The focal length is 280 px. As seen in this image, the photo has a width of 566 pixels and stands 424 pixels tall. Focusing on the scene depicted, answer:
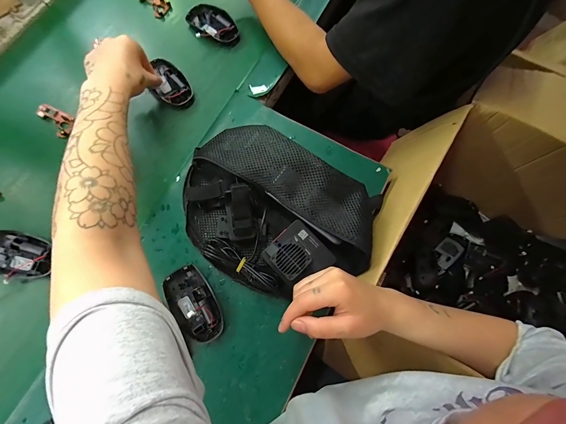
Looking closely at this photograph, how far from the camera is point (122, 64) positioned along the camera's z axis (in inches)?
13.99

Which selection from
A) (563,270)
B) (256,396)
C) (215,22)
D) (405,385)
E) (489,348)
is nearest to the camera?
(405,385)

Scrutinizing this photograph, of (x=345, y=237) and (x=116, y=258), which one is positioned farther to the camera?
(x=345, y=237)

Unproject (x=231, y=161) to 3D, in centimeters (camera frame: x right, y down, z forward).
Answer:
(-7.1, -6.9, 38.0)

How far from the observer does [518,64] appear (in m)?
1.036

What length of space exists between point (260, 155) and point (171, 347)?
26.0cm

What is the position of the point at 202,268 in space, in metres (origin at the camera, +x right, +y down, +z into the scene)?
(-0.118, 0.084, 0.405)

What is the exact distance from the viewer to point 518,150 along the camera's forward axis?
488 mm

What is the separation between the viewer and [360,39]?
0.390 meters

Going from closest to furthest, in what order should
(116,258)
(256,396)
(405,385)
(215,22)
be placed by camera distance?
(116,258) → (405,385) → (256,396) → (215,22)

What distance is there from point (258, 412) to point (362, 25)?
20.98 inches

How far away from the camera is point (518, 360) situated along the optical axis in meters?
0.314

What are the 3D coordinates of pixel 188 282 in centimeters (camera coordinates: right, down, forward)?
(-13.3, 10.0, 39.0)

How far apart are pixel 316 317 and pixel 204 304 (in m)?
0.165

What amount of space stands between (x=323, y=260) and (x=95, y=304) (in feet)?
0.836

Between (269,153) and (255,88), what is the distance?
0.176 metres

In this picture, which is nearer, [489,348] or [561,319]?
[489,348]

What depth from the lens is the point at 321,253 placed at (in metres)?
0.368

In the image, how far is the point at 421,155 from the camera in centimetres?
45.1

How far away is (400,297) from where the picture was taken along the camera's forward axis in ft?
1.089

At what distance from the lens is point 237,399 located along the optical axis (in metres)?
0.361

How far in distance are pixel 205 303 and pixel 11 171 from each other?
1.514 ft
